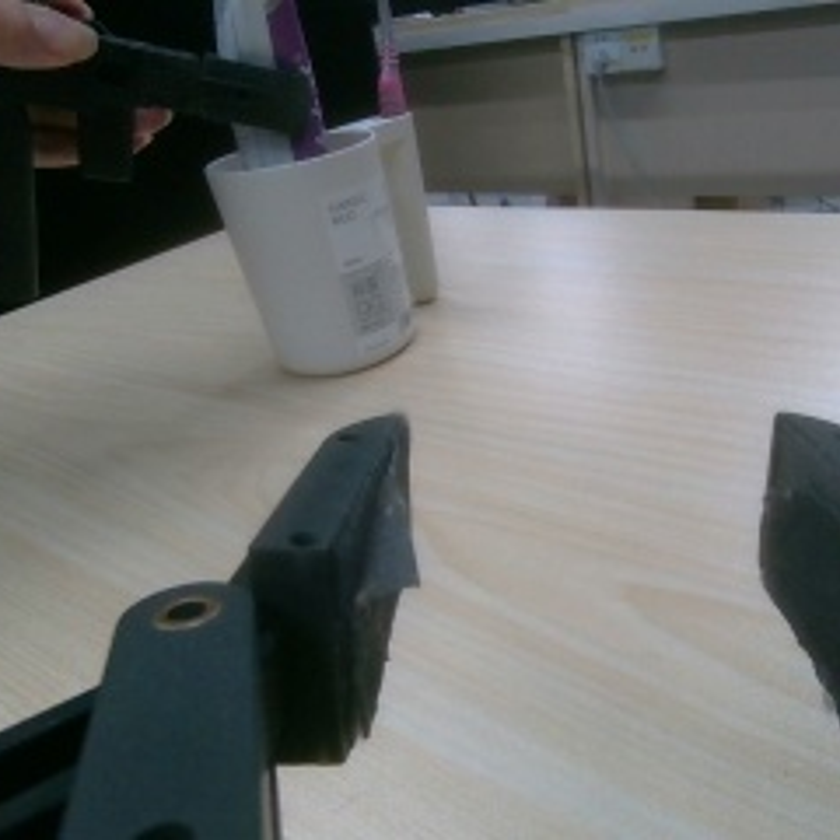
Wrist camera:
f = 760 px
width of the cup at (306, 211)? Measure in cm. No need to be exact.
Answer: 7 centimeters or so.
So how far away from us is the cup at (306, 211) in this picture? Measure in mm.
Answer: It's roughly 313 millimeters from the lens.
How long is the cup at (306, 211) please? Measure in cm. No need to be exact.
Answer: Somewhere around 9 centimeters.
